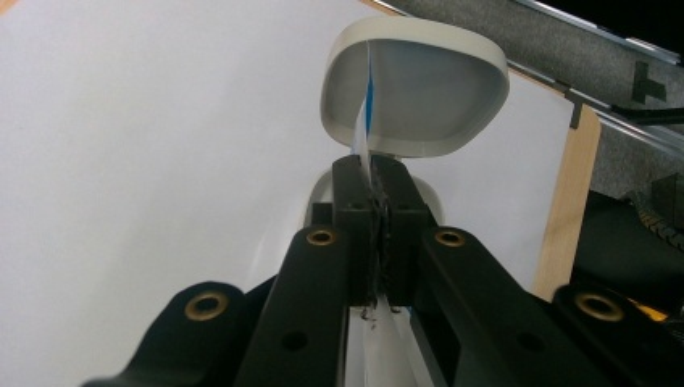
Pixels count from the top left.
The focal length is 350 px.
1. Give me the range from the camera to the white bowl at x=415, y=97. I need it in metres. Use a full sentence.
Seen from the camera, the white bowl at x=415, y=97 lies at a depth of 0.153 m.
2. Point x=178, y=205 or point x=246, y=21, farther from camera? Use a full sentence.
Measured from the camera, the farther of point x=178, y=205 and point x=246, y=21 is point x=246, y=21.
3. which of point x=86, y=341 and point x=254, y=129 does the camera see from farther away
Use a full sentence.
Depth comparison of point x=86, y=341 and point x=254, y=129: the farther is point x=254, y=129.
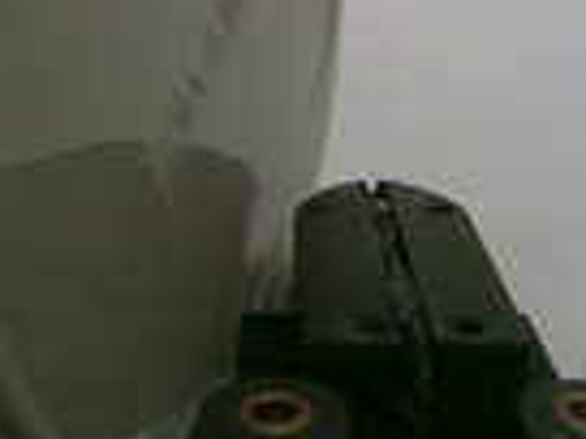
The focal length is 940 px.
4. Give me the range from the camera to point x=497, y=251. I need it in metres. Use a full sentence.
Seen from the camera, point x=497, y=251 lies at a depth of 0.225 m.
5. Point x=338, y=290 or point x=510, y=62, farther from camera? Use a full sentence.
Measured from the camera, the farther of point x=338, y=290 and point x=510, y=62 is point x=510, y=62.
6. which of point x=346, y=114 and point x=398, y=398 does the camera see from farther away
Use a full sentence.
Depth comparison of point x=346, y=114 and point x=398, y=398: the farther is point x=346, y=114.
